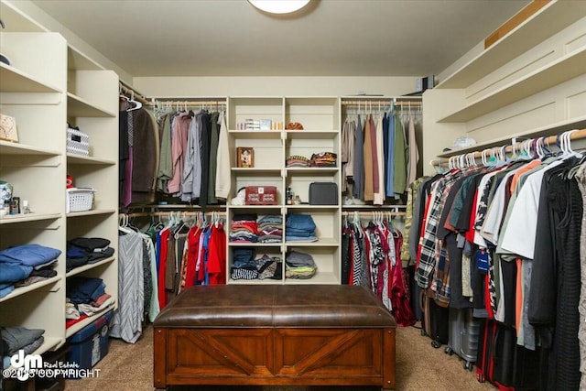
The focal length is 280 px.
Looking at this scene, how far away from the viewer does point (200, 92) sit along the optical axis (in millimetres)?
3053

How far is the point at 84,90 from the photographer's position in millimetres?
2121

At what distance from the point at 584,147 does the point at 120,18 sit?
119 inches

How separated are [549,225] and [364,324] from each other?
921mm

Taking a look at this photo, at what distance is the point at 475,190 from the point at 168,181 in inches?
92.4

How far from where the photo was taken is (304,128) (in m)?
2.98

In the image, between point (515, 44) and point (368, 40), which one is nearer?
point (515, 44)

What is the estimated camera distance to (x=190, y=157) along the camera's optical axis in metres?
2.52

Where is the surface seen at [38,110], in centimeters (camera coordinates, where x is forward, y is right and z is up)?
(161, -145, 49)

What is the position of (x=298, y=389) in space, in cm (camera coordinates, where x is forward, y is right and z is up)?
(170, 4, -117)

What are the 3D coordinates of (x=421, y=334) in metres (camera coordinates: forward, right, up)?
(2.38, 1.08, -1.17)

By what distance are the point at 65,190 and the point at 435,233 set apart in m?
2.31

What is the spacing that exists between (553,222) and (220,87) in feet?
9.66

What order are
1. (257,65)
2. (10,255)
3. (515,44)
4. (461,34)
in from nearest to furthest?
(10,255)
(515,44)
(461,34)
(257,65)

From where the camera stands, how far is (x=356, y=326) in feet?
4.69

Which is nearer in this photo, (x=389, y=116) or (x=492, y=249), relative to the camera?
(x=492, y=249)

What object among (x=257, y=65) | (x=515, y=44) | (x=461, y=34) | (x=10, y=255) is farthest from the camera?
(x=257, y=65)

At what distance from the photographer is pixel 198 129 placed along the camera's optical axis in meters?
2.55

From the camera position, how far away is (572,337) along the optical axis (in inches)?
43.5

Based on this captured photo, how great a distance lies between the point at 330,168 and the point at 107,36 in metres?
2.17

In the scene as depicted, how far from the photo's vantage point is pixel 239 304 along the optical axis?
1501mm

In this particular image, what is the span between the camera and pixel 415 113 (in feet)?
9.65

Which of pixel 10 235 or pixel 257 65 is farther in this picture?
pixel 257 65
